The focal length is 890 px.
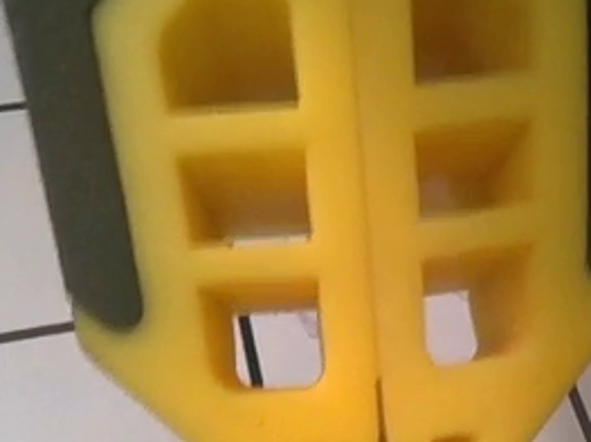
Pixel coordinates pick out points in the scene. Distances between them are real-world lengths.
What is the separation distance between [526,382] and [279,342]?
0.217 meters

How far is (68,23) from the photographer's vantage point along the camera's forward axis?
0.239ft

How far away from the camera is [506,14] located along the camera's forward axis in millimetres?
77

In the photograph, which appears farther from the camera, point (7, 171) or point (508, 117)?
point (7, 171)

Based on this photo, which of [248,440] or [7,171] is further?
[7,171]

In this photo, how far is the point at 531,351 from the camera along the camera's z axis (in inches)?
3.09

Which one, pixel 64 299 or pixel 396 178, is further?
pixel 64 299

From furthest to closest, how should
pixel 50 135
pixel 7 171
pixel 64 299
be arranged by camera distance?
1. pixel 7 171
2. pixel 64 299
3. pixel 50 135

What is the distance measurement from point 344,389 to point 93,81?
0.033 meters

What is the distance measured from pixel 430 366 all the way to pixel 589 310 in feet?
0.051

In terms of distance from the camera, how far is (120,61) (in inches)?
2.88

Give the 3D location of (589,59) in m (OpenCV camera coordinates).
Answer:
(0.025, -0.014, 0.075)

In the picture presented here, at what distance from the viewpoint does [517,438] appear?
8.0 centimetres

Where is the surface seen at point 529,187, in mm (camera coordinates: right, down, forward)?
(21, -3, 77)

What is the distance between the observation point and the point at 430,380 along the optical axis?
0.078m

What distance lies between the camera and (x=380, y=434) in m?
0.081

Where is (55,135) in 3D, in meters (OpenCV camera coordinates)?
(-0.019, -0.007, 0.074)

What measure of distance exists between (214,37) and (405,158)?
19mm

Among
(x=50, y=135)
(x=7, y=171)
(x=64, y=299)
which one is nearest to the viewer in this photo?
(x=50, y=135)

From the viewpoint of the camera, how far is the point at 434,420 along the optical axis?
0.259 feet

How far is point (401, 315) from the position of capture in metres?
0.077

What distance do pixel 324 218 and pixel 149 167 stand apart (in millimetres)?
15

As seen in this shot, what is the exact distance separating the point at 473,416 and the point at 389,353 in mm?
10
